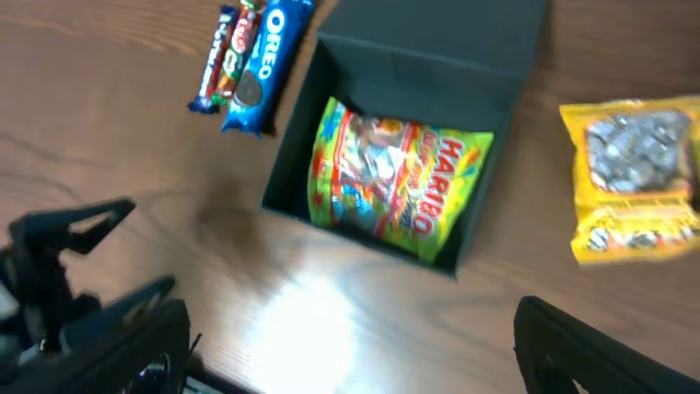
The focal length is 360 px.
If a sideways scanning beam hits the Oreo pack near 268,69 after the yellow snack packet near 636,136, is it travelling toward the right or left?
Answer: left
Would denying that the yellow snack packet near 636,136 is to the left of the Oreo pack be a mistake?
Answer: no
